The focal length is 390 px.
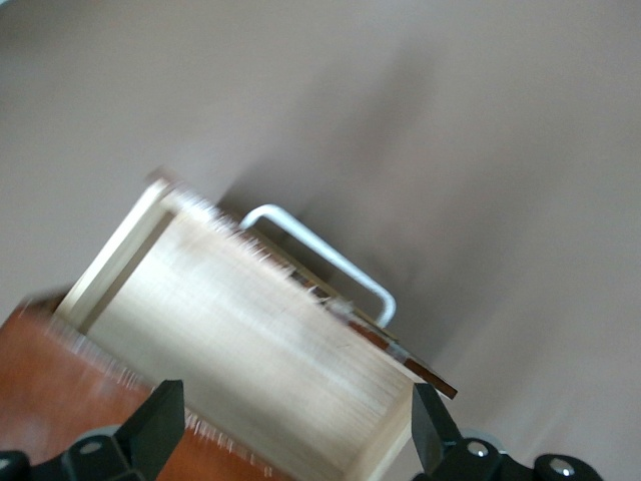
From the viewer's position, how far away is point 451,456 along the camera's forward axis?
10.2cm

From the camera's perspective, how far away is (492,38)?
1.681 feet

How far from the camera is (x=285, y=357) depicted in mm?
387

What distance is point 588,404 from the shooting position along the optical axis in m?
0.55

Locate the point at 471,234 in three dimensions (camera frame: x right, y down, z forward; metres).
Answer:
(0.200, -0.013, 0.525)

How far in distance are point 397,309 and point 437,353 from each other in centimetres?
8.4

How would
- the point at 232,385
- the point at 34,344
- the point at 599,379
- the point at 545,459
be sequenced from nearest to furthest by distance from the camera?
the point at 545,459 < the point at 34,344 < the point at 232,385 < the point at 599,379

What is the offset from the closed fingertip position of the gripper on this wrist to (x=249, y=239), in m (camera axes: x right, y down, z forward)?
(-0.054, -0.066, 0.173)

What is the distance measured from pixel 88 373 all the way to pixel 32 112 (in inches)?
14.50

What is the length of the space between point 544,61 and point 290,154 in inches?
14.35

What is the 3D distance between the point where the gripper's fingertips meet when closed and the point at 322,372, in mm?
237

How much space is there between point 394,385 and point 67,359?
0.29 metres

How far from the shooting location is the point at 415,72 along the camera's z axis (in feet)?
1.67

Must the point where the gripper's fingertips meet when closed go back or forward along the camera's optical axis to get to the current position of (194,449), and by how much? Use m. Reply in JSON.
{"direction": "forward", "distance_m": 0.139}

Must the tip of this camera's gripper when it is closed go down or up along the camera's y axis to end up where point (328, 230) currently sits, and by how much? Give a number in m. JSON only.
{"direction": "up", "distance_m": 0.080}

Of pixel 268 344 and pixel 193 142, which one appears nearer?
pixel 268 344

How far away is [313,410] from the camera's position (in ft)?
1.28

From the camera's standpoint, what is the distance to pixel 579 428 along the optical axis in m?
0.55

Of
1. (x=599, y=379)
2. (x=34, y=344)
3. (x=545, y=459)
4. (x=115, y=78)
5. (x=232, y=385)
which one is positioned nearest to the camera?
(x=545, y=459)

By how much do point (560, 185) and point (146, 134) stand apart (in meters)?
0.55

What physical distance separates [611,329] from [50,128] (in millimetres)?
797

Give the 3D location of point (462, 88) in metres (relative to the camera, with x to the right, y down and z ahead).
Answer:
(0.184, -0.208, 0.513)

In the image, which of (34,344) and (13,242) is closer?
(34,344)

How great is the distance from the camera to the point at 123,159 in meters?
0.49

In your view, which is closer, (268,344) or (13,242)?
(268,344)

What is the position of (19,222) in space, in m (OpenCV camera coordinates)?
(-0.382, -0.027, 0.483)

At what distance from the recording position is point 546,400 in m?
0.54
